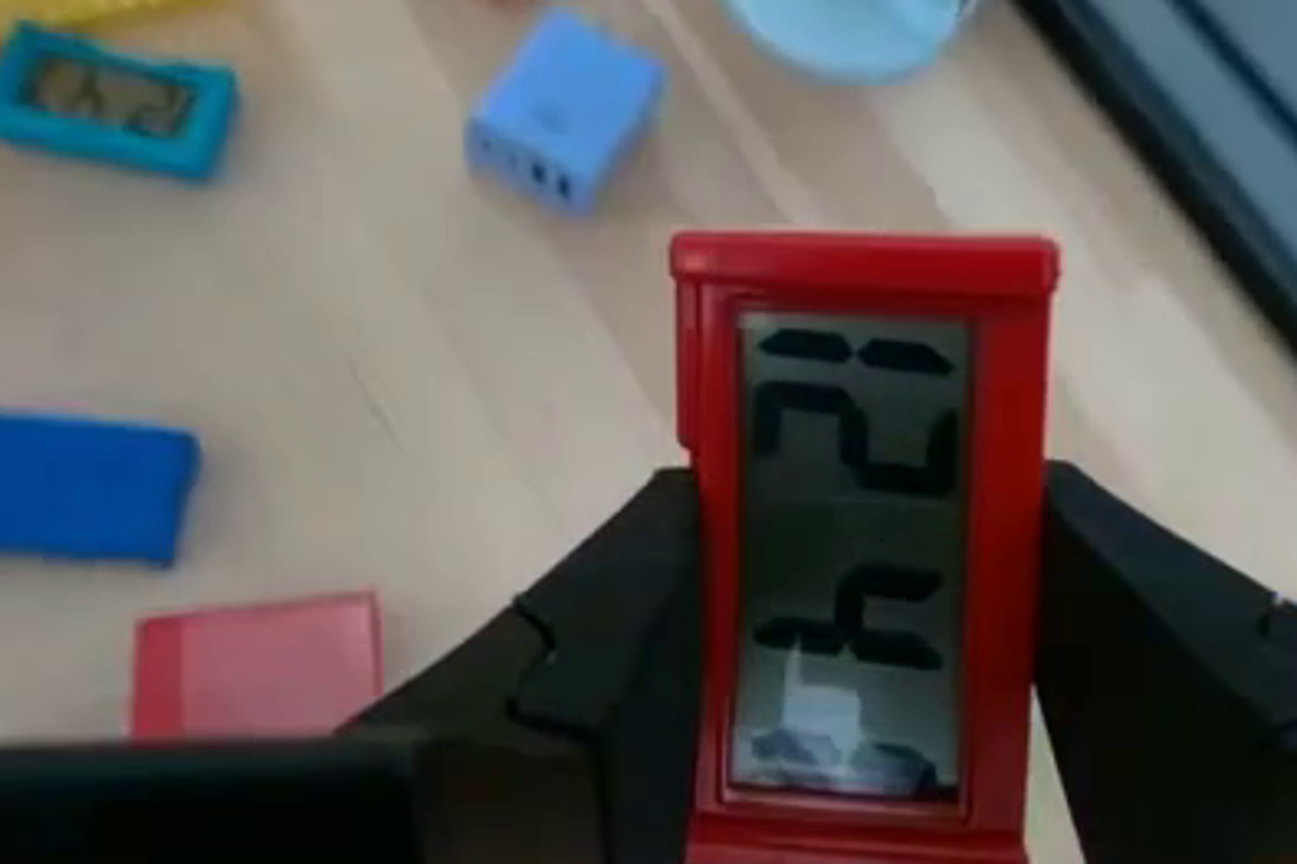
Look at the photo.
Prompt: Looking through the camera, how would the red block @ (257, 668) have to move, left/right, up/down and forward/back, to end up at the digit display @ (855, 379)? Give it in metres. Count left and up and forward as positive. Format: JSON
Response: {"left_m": -0.132, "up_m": 0.076, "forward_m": -0.163}

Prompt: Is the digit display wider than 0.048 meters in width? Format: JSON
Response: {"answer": false}

